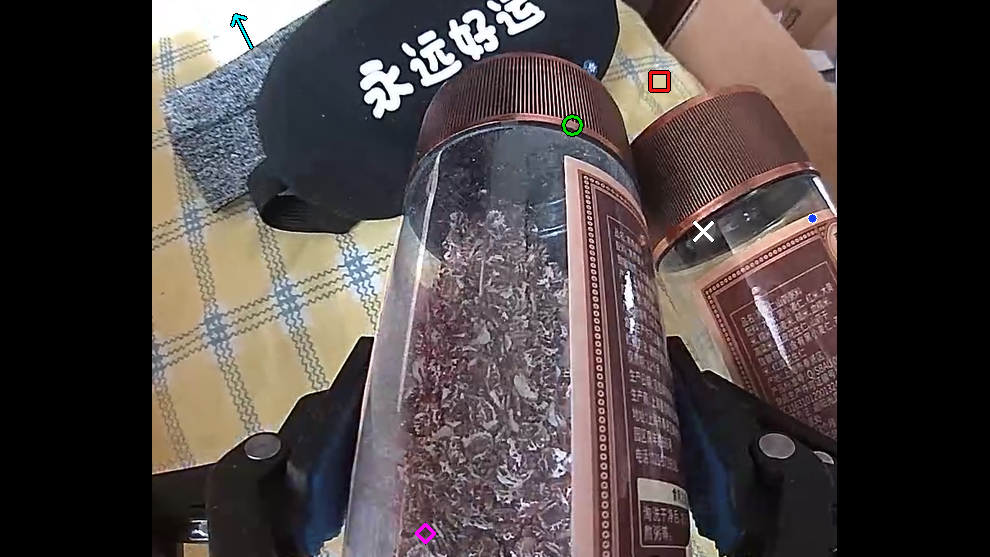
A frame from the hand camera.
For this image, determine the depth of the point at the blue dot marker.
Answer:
11.9 cm
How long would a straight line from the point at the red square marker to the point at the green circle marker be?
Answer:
18.4 cm
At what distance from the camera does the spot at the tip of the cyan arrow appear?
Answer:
20.7 cm
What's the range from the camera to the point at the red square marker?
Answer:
25.8 cm
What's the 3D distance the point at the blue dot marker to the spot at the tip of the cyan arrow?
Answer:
26.5 cm
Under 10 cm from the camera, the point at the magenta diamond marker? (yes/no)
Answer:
yes
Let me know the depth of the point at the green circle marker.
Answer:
10.8 cm
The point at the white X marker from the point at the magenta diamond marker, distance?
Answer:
10.5 cm
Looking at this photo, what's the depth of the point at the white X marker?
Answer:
13.1 cm
